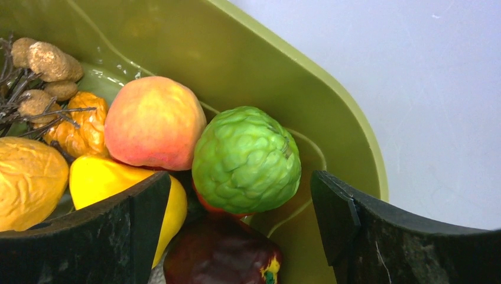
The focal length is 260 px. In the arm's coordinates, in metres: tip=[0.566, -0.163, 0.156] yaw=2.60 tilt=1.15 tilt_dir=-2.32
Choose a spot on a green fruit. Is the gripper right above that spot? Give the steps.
Green fruit: at (246, 168)
Where the gripper would land: (240, 175)
Error right in the picture ≈ 0.000 m
Error up in the picture ≈ 0.002 m
Picture right, in the arm's axes = (cos(yaw), sin(yaw)) = (cos(2.60), sin(2.60)) = (-0.857, 0.516)
Picture up, in the arm's axes = (-sin(yaw), cos(yaw)) = (-0.516, -0.857)
Move = error right × picture right + error up × picture up = 0.000 × (-0.857, 0.516) + 0.002 × (-0.516, -0.857) = (-0.001, -0.002) m
Target = tip + move = (0.566, -0.163) + (-0.001, -0.002) = (0.565, -0.165) m
Length of the move = √((-0.001)² + (-0.002)²) = 0.002 m
Lined up (within 0.02 m)? 0.002 < 0.02, so yes
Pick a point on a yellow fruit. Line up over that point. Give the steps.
Yellow fruit: at (33, 165)
Where the gripper would land: (240, 175)
Error right in the picture ≈ -0.111 m
Error up in the picture ≈ 0.007 m
Picture right, in the arm's axes = (cos(yaw), sin(yaw)) = (cos(2.60), sin(2.60)) = (-0.857, 0.516)
Picture up, in the arm's axes = (-sin(yaw), cos(yaw)) = (-0.516, -0.857)
Move = error right × picture right + error up × picture up = -0.111 × (-0.857, 0.516) + 0.007 × (-0.516, -0.857) = (0.092, -0.063) m
Target = tip + move = (0.566, -0.163) + (0.092, -0.063) = (0.658, -0.226) m
Length of the move = √(0.092² + (-0.063)²) = 0.112 m
Lined up before moving (within 0.02 m)? 0.112 ≥ 0.02, so no
